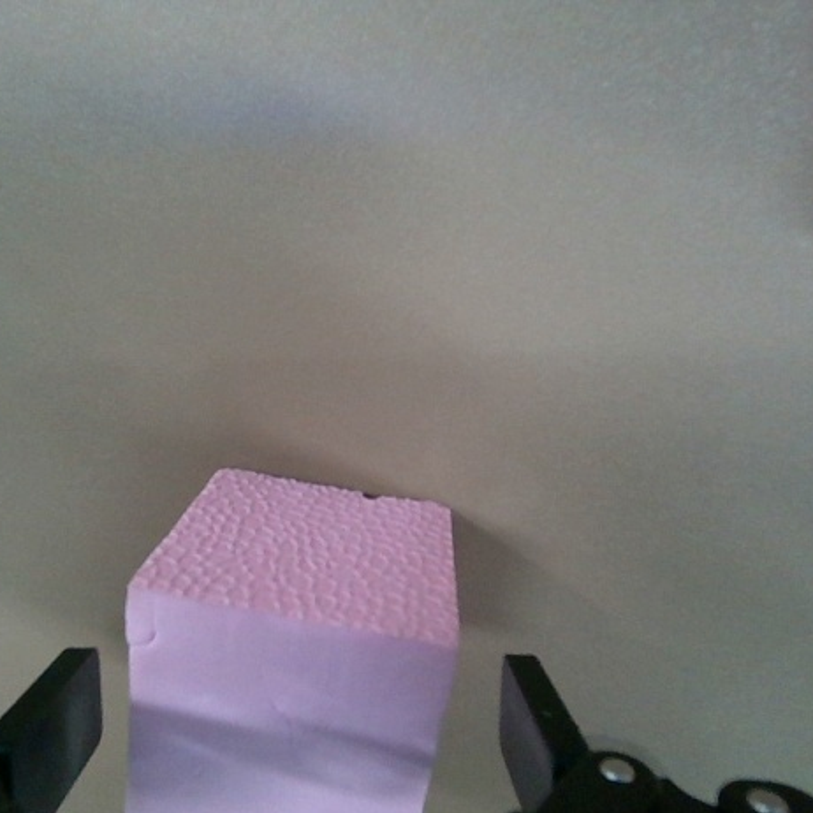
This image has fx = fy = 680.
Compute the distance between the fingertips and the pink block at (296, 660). Approx. 0.051 m
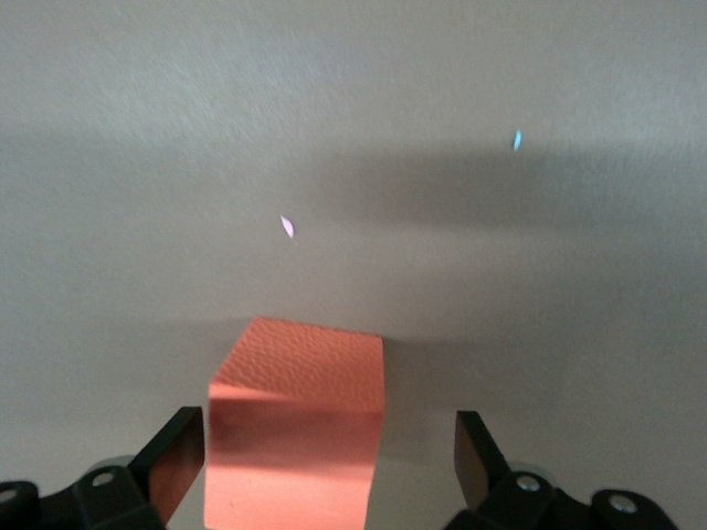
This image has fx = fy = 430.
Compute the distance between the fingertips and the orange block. Approx. 0.023 m
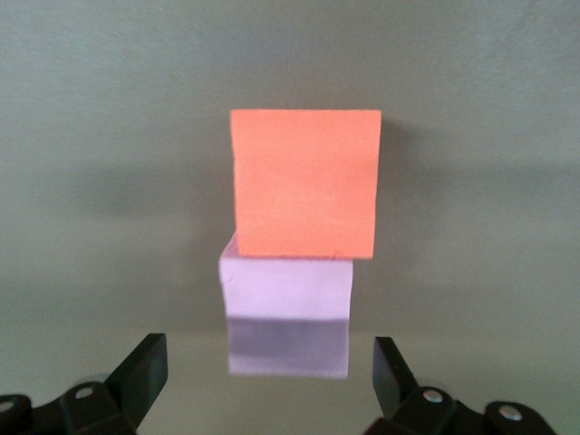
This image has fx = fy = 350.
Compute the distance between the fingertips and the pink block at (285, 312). Approx. 0.023 m
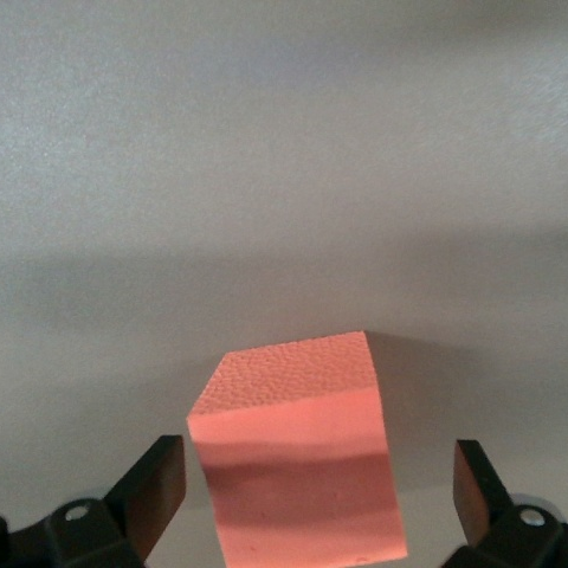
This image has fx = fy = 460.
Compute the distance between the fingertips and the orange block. Approx. 0.031 m
